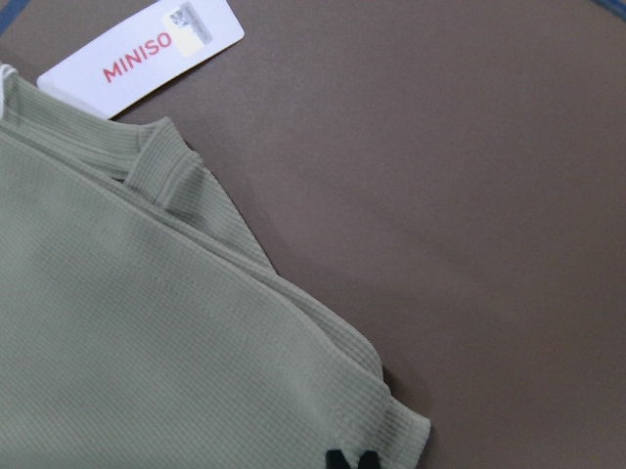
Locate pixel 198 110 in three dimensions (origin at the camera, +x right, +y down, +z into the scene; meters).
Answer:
(-0.053, -0.056, 0.206)

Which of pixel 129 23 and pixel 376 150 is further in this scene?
pixel 129 23

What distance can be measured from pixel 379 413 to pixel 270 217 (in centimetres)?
8.8

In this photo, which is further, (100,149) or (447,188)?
(100,149)

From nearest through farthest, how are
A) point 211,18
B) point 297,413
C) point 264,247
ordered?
point 297,413 → point 264,247 → point 211,18

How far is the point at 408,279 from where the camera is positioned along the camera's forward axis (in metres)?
0.181

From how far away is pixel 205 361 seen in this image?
0.183 m

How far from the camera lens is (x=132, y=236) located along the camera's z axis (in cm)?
19.4

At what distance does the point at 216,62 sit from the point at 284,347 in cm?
13.2

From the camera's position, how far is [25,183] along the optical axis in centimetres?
20.7

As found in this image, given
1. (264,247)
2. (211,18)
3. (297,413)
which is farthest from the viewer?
(211,18)

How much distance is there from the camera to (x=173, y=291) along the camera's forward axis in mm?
191

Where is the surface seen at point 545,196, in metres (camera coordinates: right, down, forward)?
(0.091, -0.014, 0.177)

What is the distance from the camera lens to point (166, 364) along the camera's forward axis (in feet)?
0.611

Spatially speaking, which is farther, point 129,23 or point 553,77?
point 129,23

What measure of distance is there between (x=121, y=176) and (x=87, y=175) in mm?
14

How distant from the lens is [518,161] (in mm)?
181

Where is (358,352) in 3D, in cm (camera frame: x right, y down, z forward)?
(1.7, 4.5, 17.0)

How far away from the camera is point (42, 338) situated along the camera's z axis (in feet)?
0.647

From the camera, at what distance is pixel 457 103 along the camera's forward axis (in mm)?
188

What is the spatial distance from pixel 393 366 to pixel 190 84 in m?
0.153

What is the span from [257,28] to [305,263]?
0.111 meters

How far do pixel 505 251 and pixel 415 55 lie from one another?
91mm
